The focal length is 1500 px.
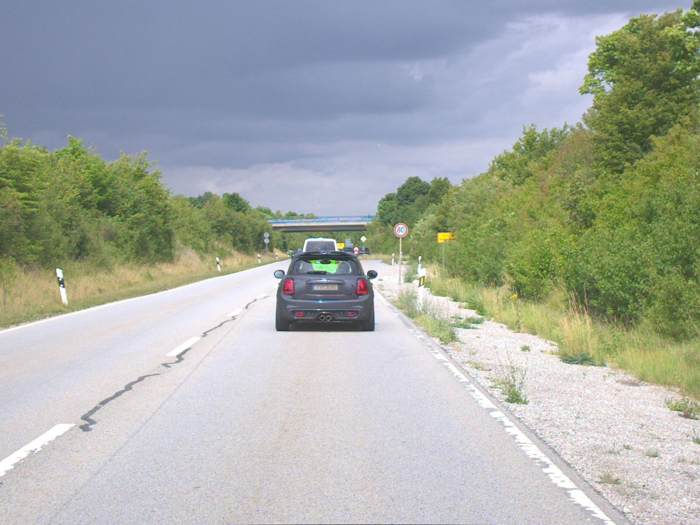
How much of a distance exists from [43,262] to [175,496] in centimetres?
4244

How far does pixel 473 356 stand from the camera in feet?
70.4

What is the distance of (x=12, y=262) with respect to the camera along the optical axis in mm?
45888

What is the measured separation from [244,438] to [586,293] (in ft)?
69.5

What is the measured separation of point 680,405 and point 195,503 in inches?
337

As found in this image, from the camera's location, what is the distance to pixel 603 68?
52.7 metres

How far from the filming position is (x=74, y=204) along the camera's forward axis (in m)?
62.4

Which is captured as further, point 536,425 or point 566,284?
point 566,284

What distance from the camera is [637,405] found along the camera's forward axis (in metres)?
16.5

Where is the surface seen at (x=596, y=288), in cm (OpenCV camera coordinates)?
(517, 55, 3149)

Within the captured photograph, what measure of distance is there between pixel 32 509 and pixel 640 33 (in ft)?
149

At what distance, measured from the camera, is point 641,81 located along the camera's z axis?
4667 centimetres

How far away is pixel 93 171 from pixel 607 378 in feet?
172

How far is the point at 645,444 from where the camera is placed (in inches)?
494

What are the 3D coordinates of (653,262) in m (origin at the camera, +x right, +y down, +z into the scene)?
(4.92, 0.00, 24.25)

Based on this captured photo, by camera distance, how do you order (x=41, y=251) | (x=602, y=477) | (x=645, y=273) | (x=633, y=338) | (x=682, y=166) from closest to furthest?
(x=602, y=477) < (x=633, y=338) < (x=645, y=273) < (x=682, y=166) < (x=41, y=251)

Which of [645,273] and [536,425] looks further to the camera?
[645,273]

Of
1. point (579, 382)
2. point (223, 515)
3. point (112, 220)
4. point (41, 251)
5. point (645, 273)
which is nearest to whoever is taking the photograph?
point (223, 515)

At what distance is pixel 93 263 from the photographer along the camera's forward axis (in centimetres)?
6172

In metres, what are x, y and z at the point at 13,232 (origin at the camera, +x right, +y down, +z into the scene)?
(-11.20, -0.99, 49.93)

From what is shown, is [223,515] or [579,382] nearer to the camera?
[223,515]

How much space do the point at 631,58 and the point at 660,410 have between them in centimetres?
3732

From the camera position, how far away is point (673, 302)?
2171cm
